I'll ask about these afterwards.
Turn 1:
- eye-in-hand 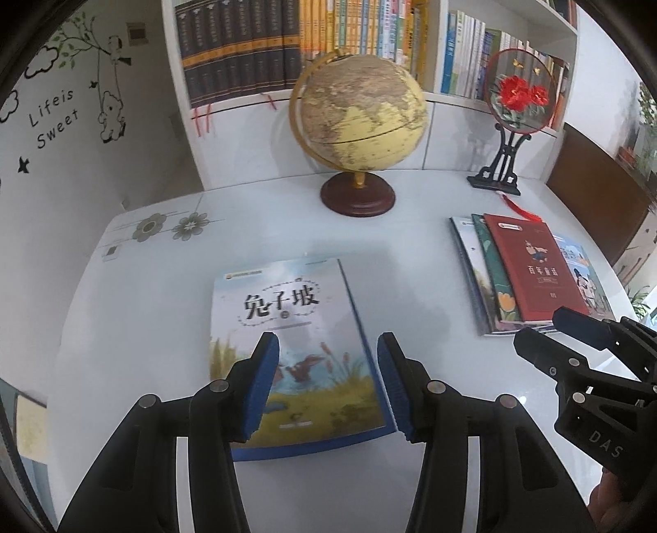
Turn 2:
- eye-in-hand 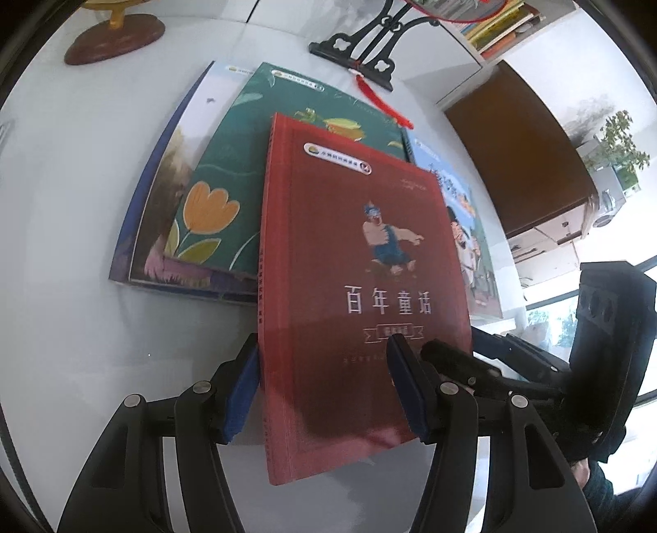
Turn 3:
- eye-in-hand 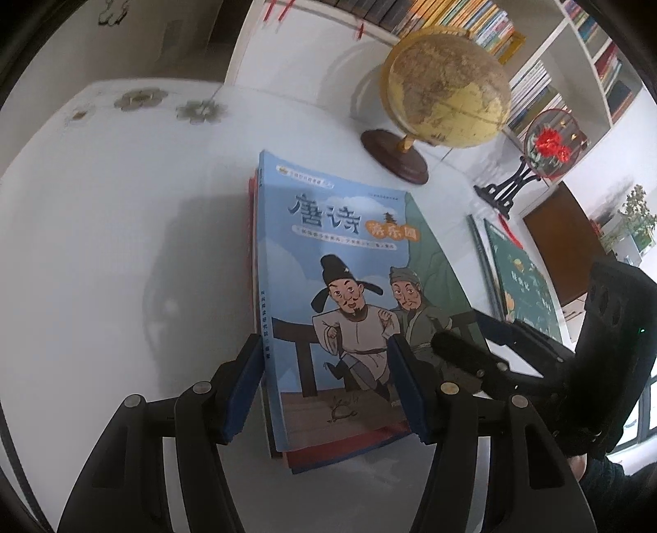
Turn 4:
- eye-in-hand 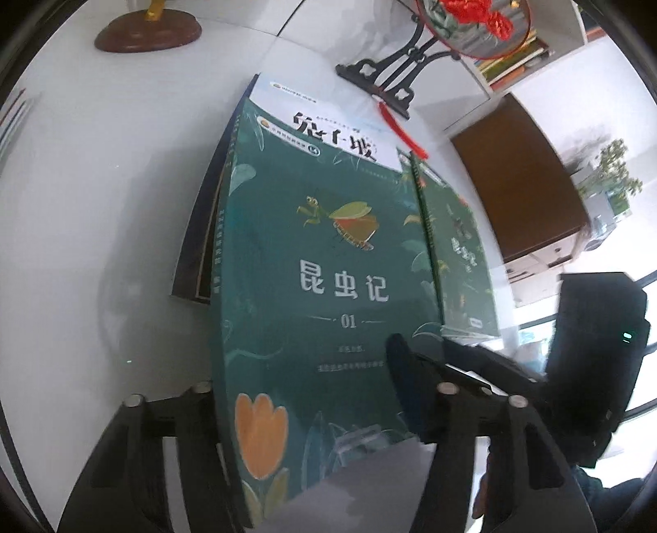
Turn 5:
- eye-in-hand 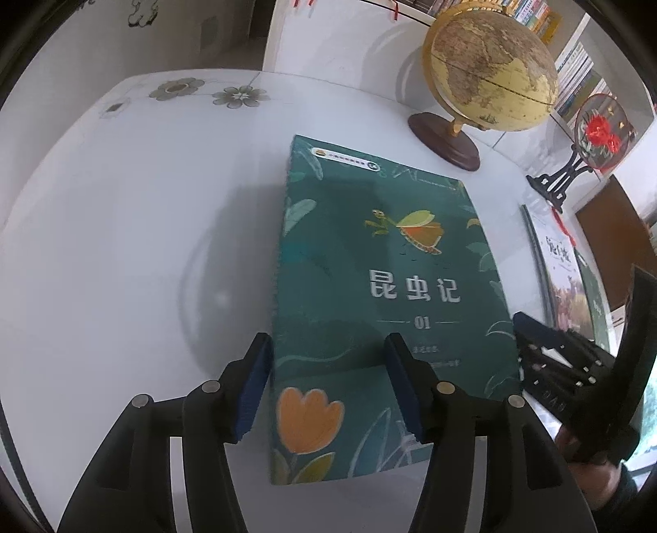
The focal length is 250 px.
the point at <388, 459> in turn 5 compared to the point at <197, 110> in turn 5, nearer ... The point at <388, 459> in turn 5.
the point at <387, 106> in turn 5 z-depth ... 34.7 cm.
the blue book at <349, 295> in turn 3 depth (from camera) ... 15.9 cm.
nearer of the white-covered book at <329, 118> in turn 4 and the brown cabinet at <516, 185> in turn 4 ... The white-covered book.
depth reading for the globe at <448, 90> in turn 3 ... 21.6 cm.
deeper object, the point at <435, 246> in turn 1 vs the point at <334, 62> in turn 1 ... The point at <435, 246> in turn 1.
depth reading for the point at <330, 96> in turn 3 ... 37.3 cm.
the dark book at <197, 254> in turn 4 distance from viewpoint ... 11.3 cm.
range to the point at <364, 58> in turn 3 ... 30.6 cm.
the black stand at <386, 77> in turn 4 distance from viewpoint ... 32.7 cm.
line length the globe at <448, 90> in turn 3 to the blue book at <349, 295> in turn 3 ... 27.3 cm.
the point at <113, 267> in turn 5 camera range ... 13.5 cm.
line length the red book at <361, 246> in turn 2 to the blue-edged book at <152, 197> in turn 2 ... 12.6 cm.
